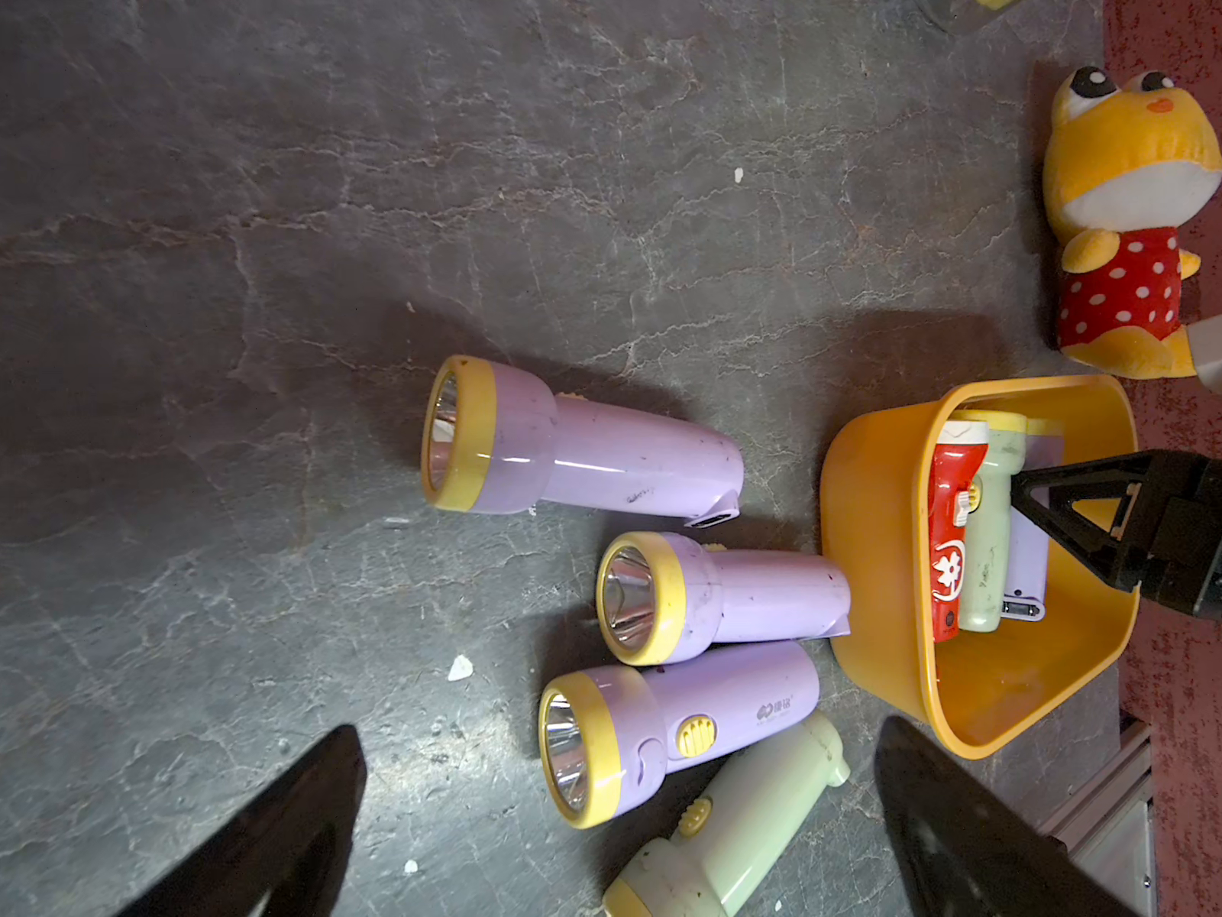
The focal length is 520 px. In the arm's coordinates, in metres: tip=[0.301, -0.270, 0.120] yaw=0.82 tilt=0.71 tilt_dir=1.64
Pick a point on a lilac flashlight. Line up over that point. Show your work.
Lilac flashlight: pixel (628, 724)
Going straight down, the gripper lands at: (471, 611)
Gap right in the image ≈ 0.041 m
Gap up in the image ≈ -0.033 m
Image right, in the arm's axes = (cos(yaw), sin(yaw)) = (cos(0.82), sin(0.82)) = (0.682, 0.731)
Image up, in the arm's axes = (-sin(yaw), cos(yaw)) = (-0.731, 0.682)
Move = gap right × image right + gap up × image up = 0.041 × (0.682, 0.731) + (-0.033) × (-0.731, 0.682) = (0.052, 0.007) m
Goal = tip + move = (0.301, -0.270) + (0.052, 0.007) = (0.353, -0.263) m
Distance to move = √(0.052² + 0.007²) = 0.052 m
Lined up to begin with (within 0.02 m)? 0.052 ≥ 0.02, so no
